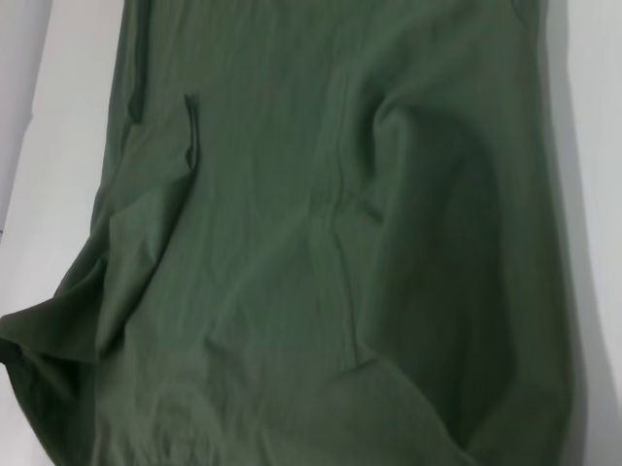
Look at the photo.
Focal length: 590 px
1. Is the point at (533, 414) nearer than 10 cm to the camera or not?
No.
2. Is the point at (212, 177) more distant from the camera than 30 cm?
Yes.
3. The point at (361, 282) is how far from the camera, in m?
0.270
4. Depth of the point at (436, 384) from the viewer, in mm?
228
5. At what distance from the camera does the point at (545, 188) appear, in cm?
22.5
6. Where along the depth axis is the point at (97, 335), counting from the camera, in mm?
475
